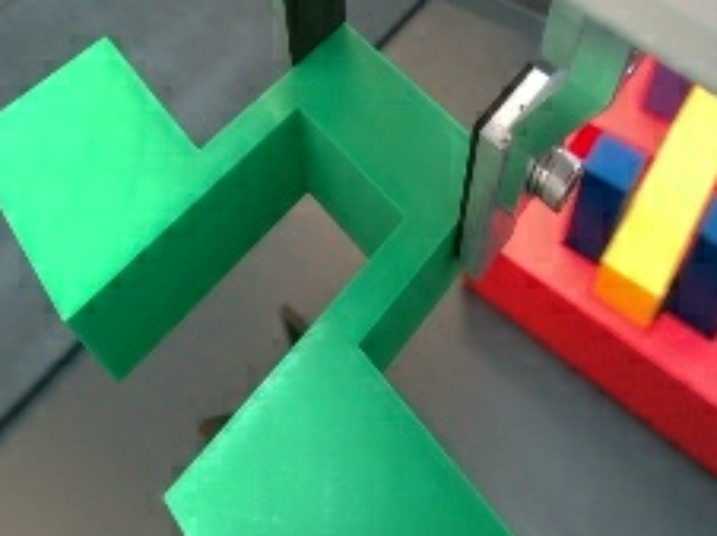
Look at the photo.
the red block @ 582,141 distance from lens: 16.3 in
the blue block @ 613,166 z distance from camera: 12.2 in
